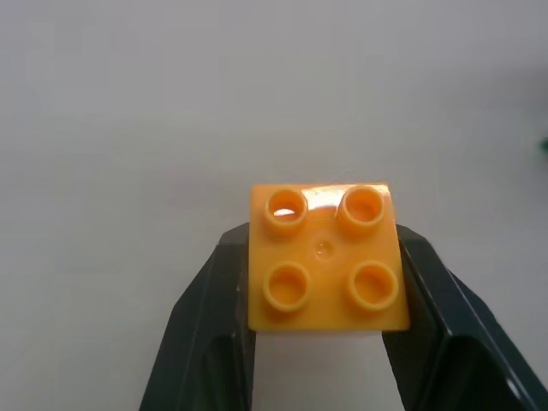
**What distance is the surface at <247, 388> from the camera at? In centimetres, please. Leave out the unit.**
6.5

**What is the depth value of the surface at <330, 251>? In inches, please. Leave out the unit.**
2.9

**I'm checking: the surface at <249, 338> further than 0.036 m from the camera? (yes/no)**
Yes.

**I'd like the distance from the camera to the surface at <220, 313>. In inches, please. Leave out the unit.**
2.4

